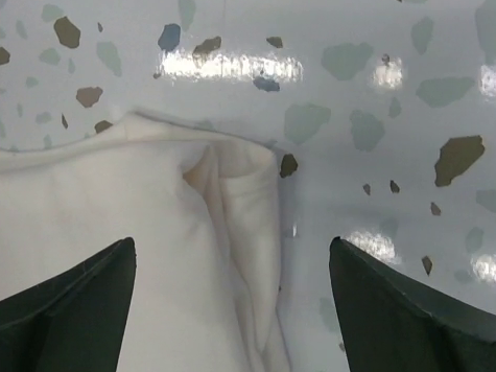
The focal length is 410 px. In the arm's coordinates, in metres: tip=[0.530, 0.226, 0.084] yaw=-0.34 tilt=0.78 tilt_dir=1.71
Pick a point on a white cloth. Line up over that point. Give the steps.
White cloth: at (12, 219)
Where the gripper would land: (287, 208)
Offset right in the picture ≈ -0.180 m
Offset up in the picture ≈ -0.020 m
Picture right, in the arm's axes = (cos(yaw), sin(yaw)) = (cos(-0.34), sin(-0.34)) = (0.943, -0.333)
Picture up, in the arm's axes = (-sin(yaw), cos(yaw)) = (0.333, 0.943)
Move = offset right * picture right + offset up * picture up = -0.180 * (0.943, -0.333) + (-0.020) * (0.333, 0.943) = (-0.176, 0.041) m
New position = tip + move = (0.530, 0.226) + (-0.176, 0.041) = (0.354, 0.267) m
Distance to move = sqrt((-0.176)^2 + 0.041^2) = 0.181 m
Lined up before moving (within 0.02 m)? 0.181 >= 0.02, so no
